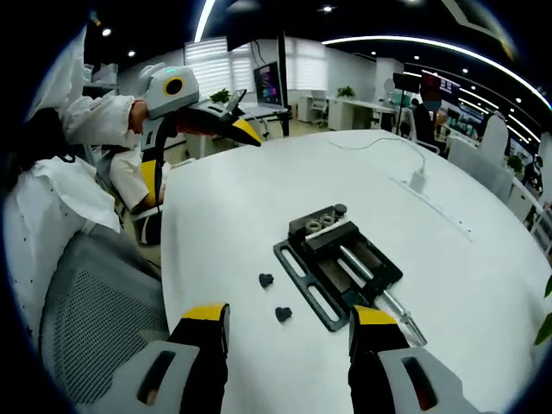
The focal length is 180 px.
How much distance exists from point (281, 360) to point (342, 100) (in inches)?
159.02

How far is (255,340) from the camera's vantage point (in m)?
0.172

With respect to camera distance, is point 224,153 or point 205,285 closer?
point 205,285

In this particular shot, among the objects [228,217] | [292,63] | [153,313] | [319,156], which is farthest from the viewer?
[292,63]

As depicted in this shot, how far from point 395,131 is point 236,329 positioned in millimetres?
4408

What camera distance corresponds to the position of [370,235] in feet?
0.950

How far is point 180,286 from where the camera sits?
22.0 centimetres

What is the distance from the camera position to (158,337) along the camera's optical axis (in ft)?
0.538

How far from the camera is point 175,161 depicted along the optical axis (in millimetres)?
2635

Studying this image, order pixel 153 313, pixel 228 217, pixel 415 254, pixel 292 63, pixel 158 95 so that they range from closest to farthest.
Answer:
1. pixel 158 95
2. pixel 153 313
3. pixel 415 254
4. pixel 228 217
5. pixel 292 63

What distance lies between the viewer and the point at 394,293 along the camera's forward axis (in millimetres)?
204

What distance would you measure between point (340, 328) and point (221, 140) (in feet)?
12.064

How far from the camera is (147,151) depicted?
160 mm

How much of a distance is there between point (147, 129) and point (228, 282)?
0.235 meters

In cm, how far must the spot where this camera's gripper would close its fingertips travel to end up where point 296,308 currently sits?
8.9

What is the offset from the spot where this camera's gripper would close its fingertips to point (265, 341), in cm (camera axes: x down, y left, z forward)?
(7.2, 2.6, 4.6)

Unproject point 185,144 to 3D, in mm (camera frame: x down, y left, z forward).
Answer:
(-1680, 2199, 3375)

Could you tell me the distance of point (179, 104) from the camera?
0.178 m

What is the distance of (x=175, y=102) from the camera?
0.168m

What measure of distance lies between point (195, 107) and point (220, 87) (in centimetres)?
442.1

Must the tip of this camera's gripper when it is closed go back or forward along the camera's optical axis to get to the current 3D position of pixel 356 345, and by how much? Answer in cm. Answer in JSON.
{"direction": "back", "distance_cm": 6.0}

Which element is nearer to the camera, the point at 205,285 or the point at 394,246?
the point at 205,285

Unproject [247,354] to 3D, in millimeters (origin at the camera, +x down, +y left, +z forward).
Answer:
(146, 41, 159)

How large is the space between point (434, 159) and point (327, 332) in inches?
35.06

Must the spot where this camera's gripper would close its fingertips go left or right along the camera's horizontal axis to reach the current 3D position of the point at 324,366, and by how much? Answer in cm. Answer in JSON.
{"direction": "right", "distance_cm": 3.8}

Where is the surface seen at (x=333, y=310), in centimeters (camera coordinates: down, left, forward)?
(10.8, -5.8, 19.7)

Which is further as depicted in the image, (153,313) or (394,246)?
(394,246)
